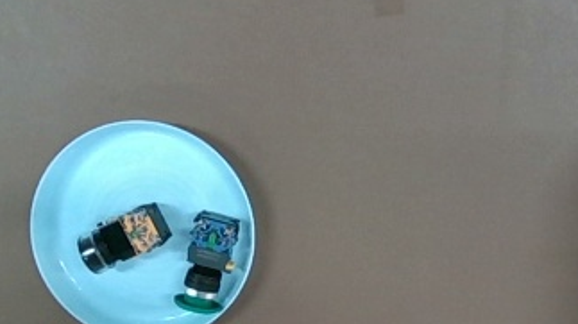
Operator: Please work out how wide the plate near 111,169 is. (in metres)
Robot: About 0.186 m, judging by the image.
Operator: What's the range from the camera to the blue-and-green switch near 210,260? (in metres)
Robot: The camera is 0.554 m from the blue-and-green switch near 210,260.
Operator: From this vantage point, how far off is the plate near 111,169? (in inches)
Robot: Its depth is about 22.5 in.
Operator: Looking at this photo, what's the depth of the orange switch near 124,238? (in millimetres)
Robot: Roughly 553 mm from the viewpoint.
